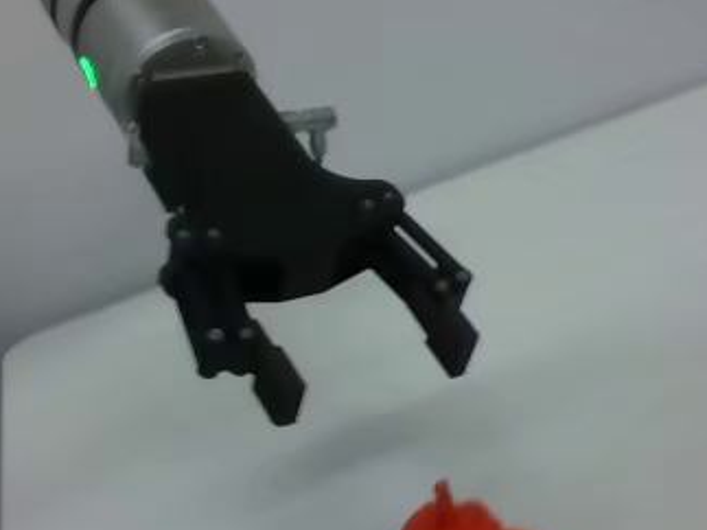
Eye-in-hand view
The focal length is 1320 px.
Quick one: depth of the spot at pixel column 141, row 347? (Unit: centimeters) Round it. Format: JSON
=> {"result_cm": 82}
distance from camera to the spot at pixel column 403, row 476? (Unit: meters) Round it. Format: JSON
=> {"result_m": 0.59}
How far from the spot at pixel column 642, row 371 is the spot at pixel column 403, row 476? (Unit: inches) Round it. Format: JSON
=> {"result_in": 5}
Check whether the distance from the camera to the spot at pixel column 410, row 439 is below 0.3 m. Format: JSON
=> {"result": false}
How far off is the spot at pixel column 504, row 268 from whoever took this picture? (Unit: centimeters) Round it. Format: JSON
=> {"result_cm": 77}
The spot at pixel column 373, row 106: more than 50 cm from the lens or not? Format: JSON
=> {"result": true}
